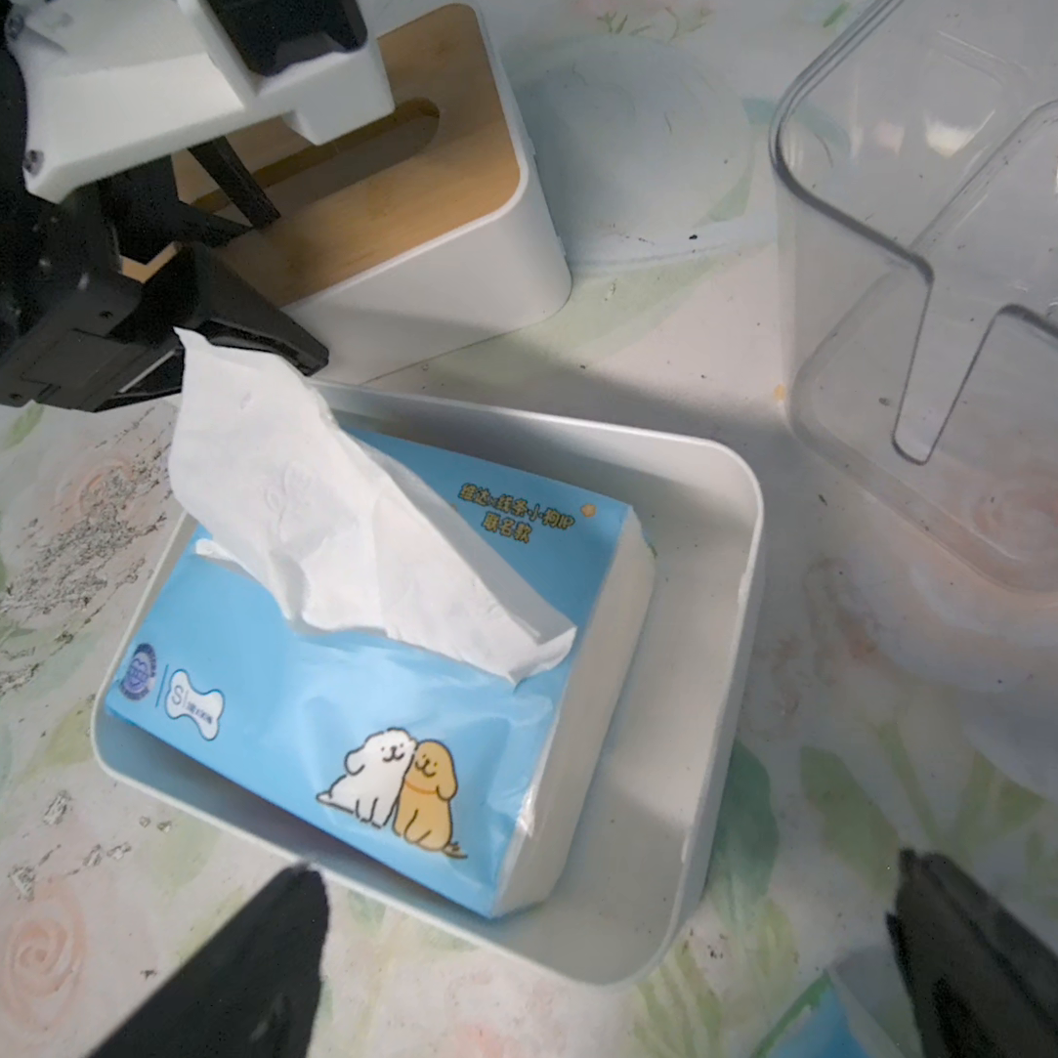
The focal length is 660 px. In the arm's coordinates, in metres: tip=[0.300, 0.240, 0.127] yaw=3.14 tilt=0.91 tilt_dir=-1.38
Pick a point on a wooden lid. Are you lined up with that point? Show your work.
Wooden lid: pixel (377, 208)
Going straight down, the gripper lands at: (681, 860)
Error right in the picture ≈ -0.090 m
Error up in the picture ≈ 0.191 m
Picture right, in the arm's axes = (cos(yaw), sin(yaw)) = (cos(3.14), sin(3.14)) = (-1.000, 0.002)
Picture up, in the arm's axes = (-sin(yaw), cos(yaw)) = (-0.002, -1.000)
Move = error right × picture right + error up × picture up = -0.090 × (-1.000, 0.002) + 0.191 × (-0.002, -1.000) = (0.090, -0.191) m
New position = tip + move = (0.300, 0.240) + (0.090, -0.191) = (0.390, 0.049) m
Distance to move = √(0.090² + (-0.191)²) = 0.211 m
Lined up (within 0.02 m)? 0.211 ≥ 0.02, so no
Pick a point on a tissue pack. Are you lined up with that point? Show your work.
Tissue pack: pixel (358, 716)
Going straight down, the gripper lands at: (681, 860)
Error right in the picture ≈ -0.076 m
Error up in the picture ≈ 0.031 m
Picture right, in the arm's axes = (cos(yaw), sin(yaw)) = (cos(3.14), sin(3.14)) = (-1.000, 0.002)
Picture up, in the arm's axes = (-sin(yaw), cos(yaw)) = (-0.002, -1.000)
Move = error right × picture right + error up × picture up = -0.076 × (-1.000, 0.002) + 0.031 × (-0.002, -1.000) = (0.076, -0.031) m
New position = tip + move = (0.300, 0.240) + (0.076, -0.031) = (0.376, 0.209) m
Distance to move = √(0.076² + (-0.031)²) = 0.082 m
Lined up (within 0.02 m)? 0.082 ≥ 0.02, so no
